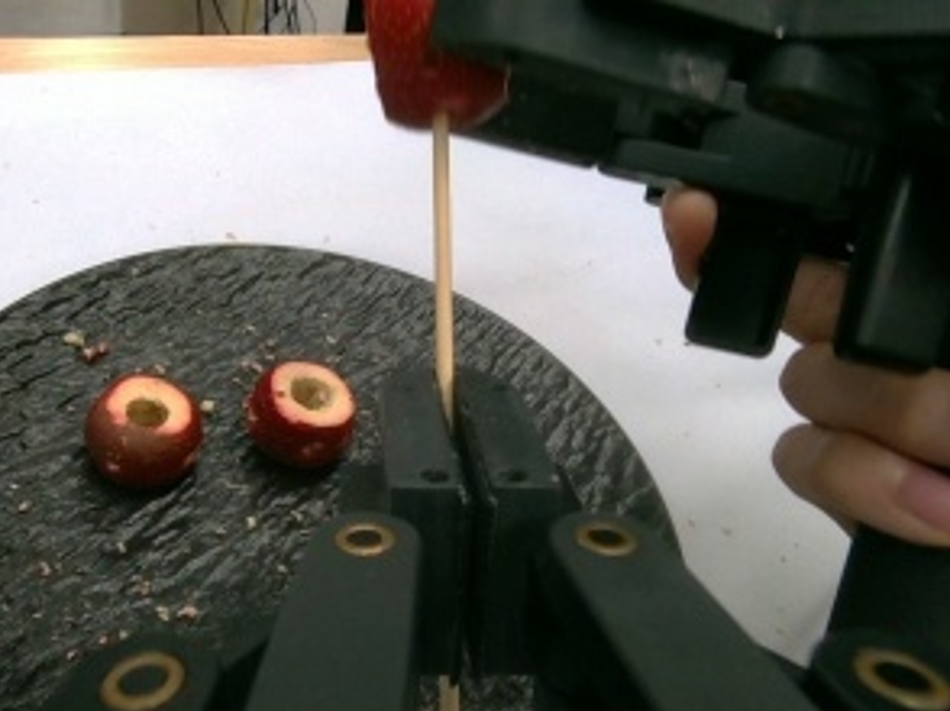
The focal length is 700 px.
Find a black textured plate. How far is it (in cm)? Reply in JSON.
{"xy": [17, 560], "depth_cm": 15.9}
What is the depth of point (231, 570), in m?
0.18
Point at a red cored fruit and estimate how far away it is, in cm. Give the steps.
Pixel: (147, 434)
Edge pixels: (85, 431), (201, 431)
Apparent size = 201 - 85 = 116 px
Real size ~ 2.9 cm
Distance = focal length * real size / apparent size = 700 * 2.9 / 116 = 17.5 cm
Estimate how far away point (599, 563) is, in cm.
6.7
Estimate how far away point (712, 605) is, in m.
0.06
